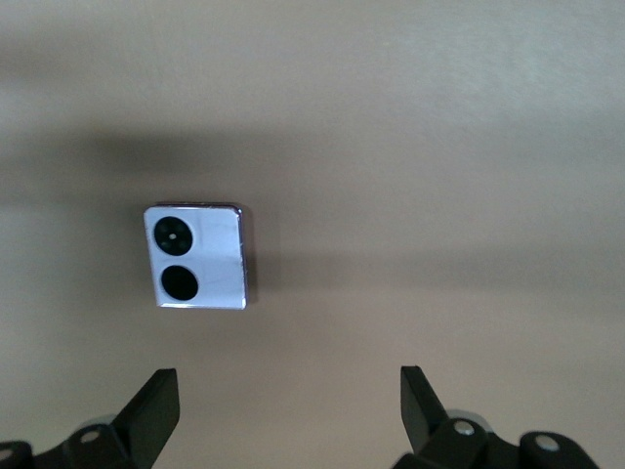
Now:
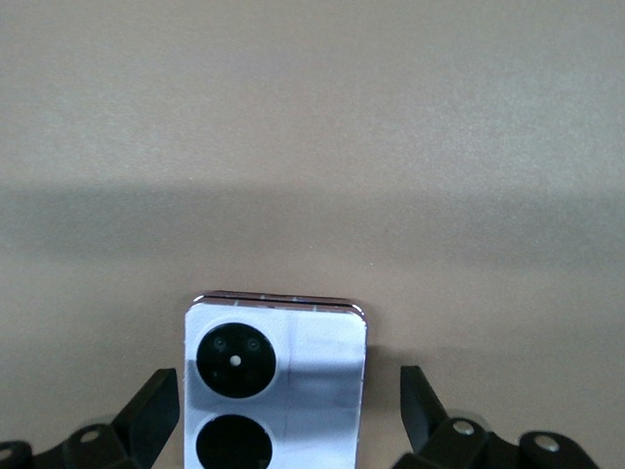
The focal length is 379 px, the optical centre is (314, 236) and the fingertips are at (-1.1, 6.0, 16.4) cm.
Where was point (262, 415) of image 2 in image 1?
[191, 265]
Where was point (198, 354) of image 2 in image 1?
[154, 233]
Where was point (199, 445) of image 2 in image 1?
[162, 281]
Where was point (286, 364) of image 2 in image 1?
[199, 237]
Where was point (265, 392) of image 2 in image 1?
[190, 252]
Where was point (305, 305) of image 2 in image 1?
[206, 206]
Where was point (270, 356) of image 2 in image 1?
[190, 233]
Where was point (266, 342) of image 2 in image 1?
[187, 226]
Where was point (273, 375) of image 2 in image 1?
[193, 243]
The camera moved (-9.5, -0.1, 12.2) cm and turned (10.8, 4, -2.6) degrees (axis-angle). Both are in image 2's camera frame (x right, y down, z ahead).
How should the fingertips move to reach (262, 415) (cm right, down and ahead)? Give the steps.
Match in image 1: (191, 265)
Lens distortion: small
Without the rotation = (191, 265) rotated by (-10.8, -4, 2.6) degrees = (153, 334)
Parallax in x = 153 - 262 = -109 px
Pixels from centre = 153 - 314 = -161 px
Depth = (focal length * move right - pixels from centre * move ahead) / parallax = (379 * (-9.5) - (-161) * 12.2) / (-109) = (-3600.5 - (-1964.2)) / (-109) = -1636.3 / (-109) = 15.0 cm
Right of the camera = (x - centre x) * depth / focal length = (262 - 314) * 15.0 / 379 = -2.1 cm
Down from the camera = (y - centre y) * depth / focal length = (415 - 236) * 15.0 / 379 = 7.1 cm
Offset = (right, down, depth) - fingertips = (-2.1, 7.1, 15.0) - (-1.1, 6.0, 16.4) = (-1.0, 1.1, -1.4) cm
If I closed now, would that point be between the fingertips? maybe
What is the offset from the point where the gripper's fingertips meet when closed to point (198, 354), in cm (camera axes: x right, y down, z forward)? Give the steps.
Match in image 1: (154, 233)
Lens distortion: small
Without the rotation = (154, 233) rotated by (-10.8, -4, 2.6) degrees = (118, 298)
Parallax in x = 118 - 198 = -80 px
Pixels from centre = 118 - 314 = -196 px
Depth = (focal length * move right - pixels from centre * move ahead) / parallax = (379 * (-9.5) - (-196) * 12.2) / (-80) = (-3600.5 - (-2391.2)) / (-80) = -1209.3 / (-80) = 15.1 cm
Right of the camera = (x - centre x) * depth / focal length = (198 - 314) * 15.1 / 379 = -4.6 cm
Down from the camera = (y - centre y) * depth / focal length = (354 - 236) * 15.1 / 379 = 4.7 cm
Offset = (right, down, depth) - fingertips = (-4.6, 4.7, 15.1) - (-1.1, 6.0, 16.4) = (-3.5, -1.3, -1.3) cm
If I closed now, would that point be between the fingertips? maybe
